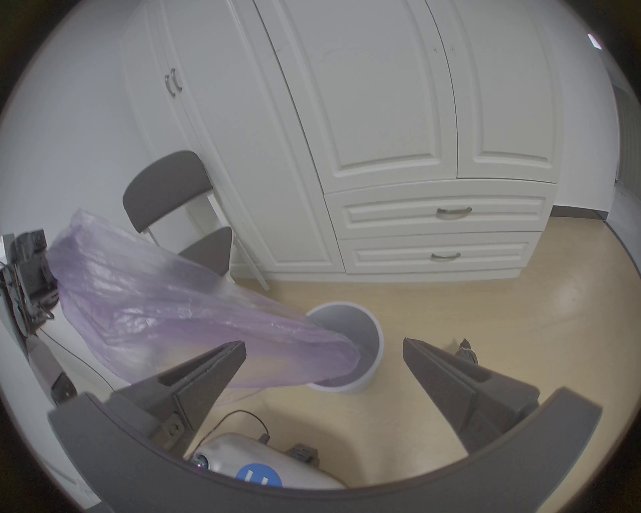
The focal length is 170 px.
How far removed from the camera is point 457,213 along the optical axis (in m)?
0.422

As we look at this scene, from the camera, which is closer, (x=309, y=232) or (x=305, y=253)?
(x=309, y=232)

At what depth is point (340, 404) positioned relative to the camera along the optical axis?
1.436ft

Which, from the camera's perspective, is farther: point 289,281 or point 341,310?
point 289,281

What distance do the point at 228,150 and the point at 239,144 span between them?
5.7cm

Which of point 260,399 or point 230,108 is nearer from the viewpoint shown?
point 230,108

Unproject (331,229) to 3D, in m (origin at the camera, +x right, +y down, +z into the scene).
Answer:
(0.041, -0.099, 0.622)

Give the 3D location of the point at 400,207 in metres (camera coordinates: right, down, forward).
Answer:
(0.243, -0.151, 0.486)

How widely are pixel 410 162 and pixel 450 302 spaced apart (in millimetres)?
537

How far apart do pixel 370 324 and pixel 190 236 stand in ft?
3.446

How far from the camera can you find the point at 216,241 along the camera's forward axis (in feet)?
1.792

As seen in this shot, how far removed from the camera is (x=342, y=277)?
0.792 meters

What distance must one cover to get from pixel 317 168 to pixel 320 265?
41.5 centimetres

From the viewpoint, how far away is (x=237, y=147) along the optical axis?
1.590ft

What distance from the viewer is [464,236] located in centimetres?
47.5

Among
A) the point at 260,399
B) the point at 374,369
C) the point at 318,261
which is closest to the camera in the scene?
the point at 374,369

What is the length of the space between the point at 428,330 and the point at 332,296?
0.426 meters

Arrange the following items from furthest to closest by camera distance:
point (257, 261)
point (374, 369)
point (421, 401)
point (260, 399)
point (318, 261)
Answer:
point (257, 261)
point (318, 261)
point (260, 399)
point (421, 401)
point (374, 369)

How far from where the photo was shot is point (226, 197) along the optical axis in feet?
2.111

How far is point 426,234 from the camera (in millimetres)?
522

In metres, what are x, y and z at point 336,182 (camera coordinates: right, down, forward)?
(0.049, -0.224, 0.495)

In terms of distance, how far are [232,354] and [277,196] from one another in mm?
582

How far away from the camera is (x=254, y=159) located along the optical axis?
19.76 inches
